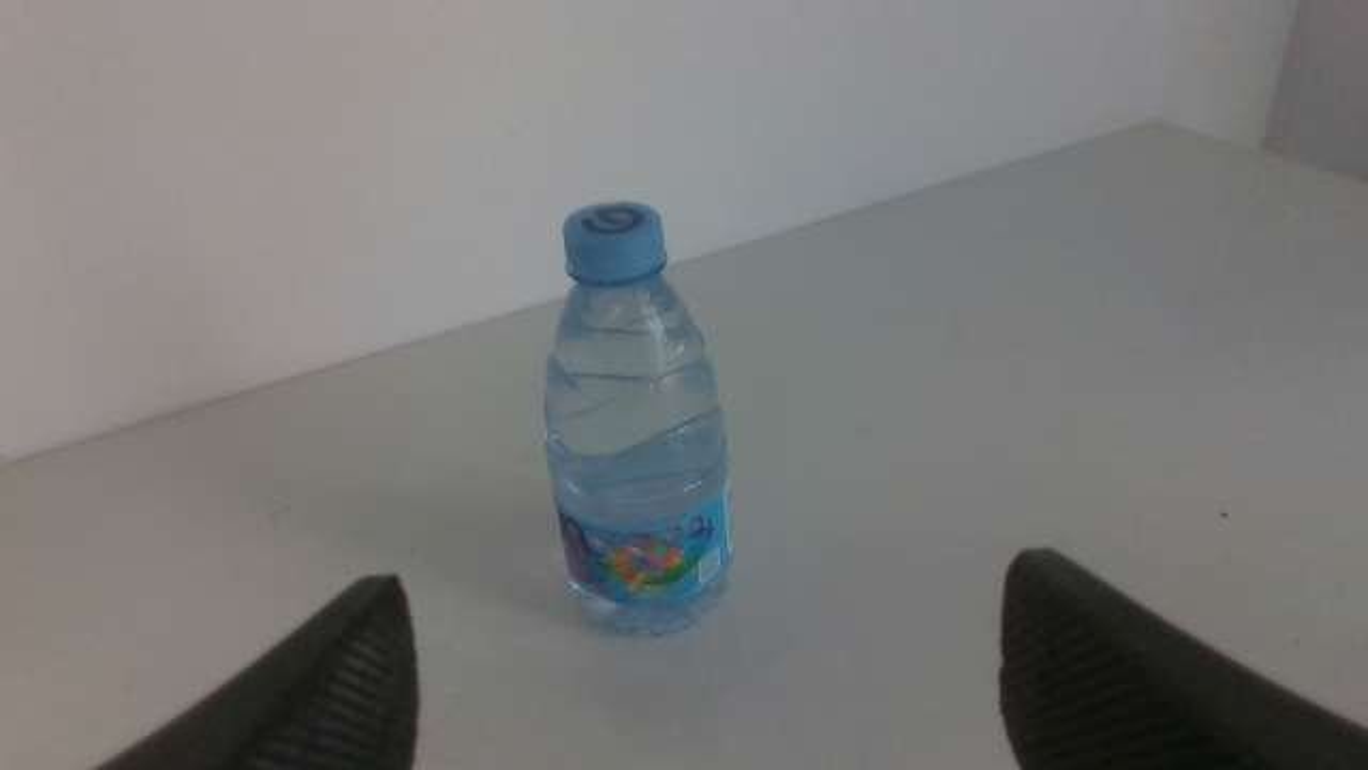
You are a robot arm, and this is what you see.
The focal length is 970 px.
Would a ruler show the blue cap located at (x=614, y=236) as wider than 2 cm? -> yes
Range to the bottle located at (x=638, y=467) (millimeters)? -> 331
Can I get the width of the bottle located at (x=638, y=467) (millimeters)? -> 63
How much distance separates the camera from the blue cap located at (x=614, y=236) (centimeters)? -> 29.6
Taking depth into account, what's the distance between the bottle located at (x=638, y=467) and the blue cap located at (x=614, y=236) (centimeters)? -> 8.2
